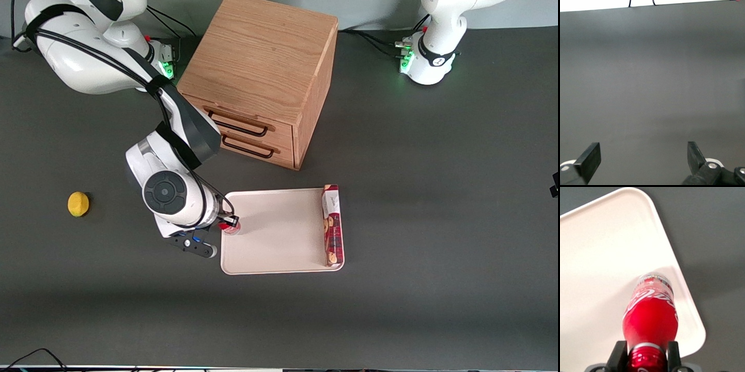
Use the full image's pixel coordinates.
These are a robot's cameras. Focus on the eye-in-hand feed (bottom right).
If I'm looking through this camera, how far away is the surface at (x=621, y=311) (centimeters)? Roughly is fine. About 34 centimeters from the camera.
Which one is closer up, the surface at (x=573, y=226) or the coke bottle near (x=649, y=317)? The coke bottle near (x=649, y=317) is nearer the lens.
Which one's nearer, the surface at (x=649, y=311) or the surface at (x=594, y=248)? The surface at (x=649, y=311), it seems.
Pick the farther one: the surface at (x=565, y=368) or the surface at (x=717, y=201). Looks like the surface at (x=565, y=368).
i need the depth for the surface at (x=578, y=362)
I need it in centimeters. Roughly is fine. That's 36 centimeters.
